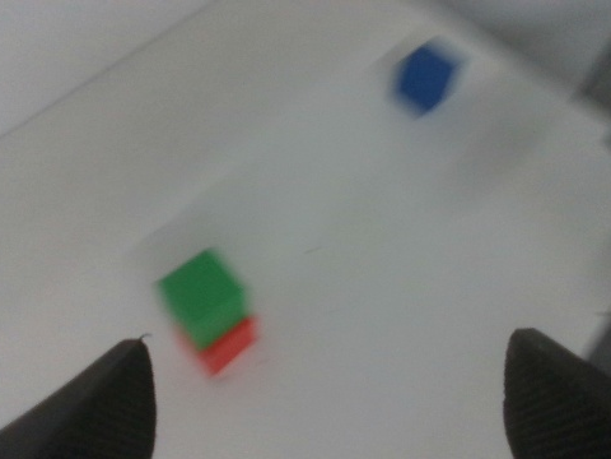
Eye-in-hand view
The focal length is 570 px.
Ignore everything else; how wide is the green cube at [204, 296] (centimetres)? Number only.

5.0

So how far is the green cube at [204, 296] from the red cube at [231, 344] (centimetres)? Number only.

7.2

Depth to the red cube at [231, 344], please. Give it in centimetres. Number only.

48.2

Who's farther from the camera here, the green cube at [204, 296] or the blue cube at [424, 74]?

blue cube

